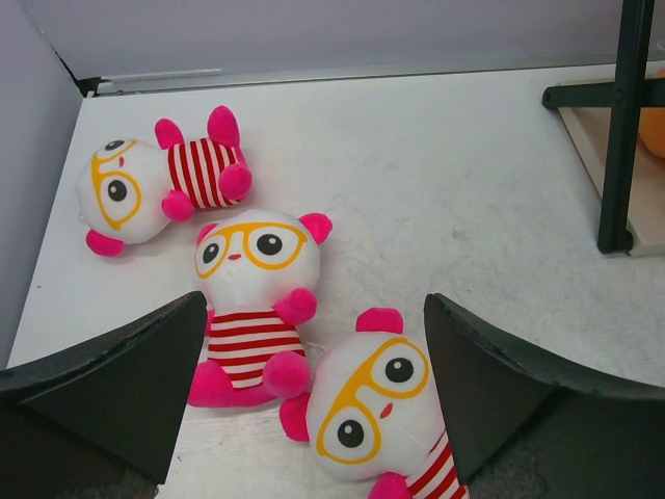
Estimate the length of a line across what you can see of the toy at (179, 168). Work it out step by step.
True size ≈ 18.0 cm
Edges: (81, 212), (239, 143)
Size in the image = √((239 - 81)² + (212 - 143)²) = 172 px
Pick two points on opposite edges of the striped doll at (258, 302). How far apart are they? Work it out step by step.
True size ≈ 17.4 cm
Edges: (252, 405), (265, 210)
Size in the image = √((265 - 252)² + (405 - 210)²) = 195 px
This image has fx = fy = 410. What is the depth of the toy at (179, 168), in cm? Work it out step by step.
Distance = focal length × true size / size in the image = 410 × 18.0 / 172 = 42.9 cm
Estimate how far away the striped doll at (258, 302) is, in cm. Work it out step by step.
Distance = focal length × true size / size in the image = 410 × 17.4 / 195 = 36.6 cm
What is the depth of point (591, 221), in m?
0.457
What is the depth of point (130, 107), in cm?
56.1
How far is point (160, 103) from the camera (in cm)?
56.3
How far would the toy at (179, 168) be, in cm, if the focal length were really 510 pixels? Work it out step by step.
Distance = focal length × true size / size in the image = 510 × 18.0 / 172 = 53.4 cm
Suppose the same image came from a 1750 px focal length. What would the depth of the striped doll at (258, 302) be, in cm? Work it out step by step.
Distance = focal length × true size / size in the image = 1750 × 17.4 / 195 = 156.2 cm
